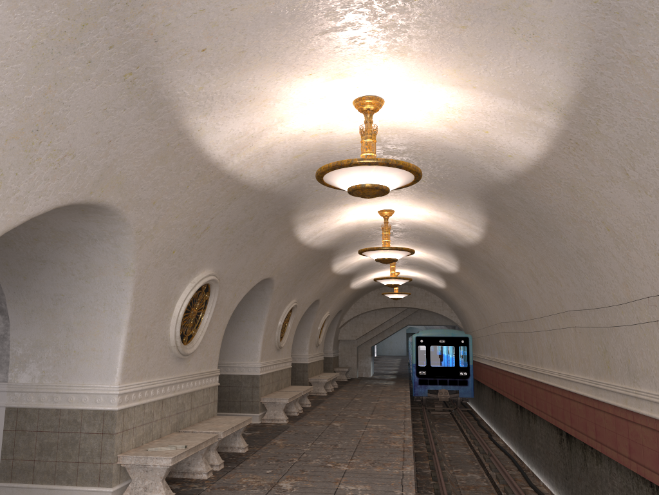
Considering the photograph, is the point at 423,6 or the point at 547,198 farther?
the point at 547,198

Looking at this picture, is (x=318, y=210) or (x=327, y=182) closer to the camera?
(x=327, y=182)

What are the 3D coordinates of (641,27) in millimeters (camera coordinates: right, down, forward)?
(1765, -1244, 3230)

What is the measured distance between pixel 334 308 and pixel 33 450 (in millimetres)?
14869

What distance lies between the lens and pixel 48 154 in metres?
3.94

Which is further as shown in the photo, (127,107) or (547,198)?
(547,198)

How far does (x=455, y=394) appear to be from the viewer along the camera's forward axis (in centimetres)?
2138

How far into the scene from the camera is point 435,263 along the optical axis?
15.6 meters

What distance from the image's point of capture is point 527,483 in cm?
1118

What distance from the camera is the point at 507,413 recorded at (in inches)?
597

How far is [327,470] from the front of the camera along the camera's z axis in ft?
25.2

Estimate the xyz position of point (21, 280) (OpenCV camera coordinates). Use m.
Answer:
(-3.30, 0.36, 6.12)

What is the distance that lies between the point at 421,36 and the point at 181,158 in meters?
2.41

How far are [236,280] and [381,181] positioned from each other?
446 cm

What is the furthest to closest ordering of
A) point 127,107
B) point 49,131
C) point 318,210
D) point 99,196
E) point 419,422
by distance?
point 419,422 > point 318,210 > point 99,196 > point 127,107 > point 49,131

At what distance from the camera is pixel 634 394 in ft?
20.8

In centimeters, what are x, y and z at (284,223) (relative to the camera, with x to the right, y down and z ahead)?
(-71, -38, 887)

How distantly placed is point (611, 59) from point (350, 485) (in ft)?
17.8

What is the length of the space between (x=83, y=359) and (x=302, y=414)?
7.74 m

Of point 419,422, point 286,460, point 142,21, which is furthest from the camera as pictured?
point 419,422

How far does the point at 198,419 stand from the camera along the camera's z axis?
8408mm

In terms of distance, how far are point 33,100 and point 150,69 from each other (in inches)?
32.1

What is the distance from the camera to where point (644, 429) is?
615 cm
